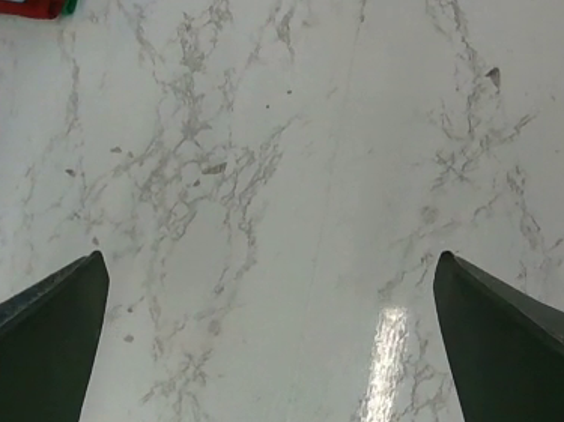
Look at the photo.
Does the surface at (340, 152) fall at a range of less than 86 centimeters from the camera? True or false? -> true
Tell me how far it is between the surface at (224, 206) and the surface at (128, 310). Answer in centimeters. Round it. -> 13 centimeters or so.
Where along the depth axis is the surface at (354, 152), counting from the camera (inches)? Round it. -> It's about 18 inches away.
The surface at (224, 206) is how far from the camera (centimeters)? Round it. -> Roughly 50 centimeters from the viewpoint.
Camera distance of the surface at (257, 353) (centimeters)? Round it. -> Its depth is about 46 centimeters.
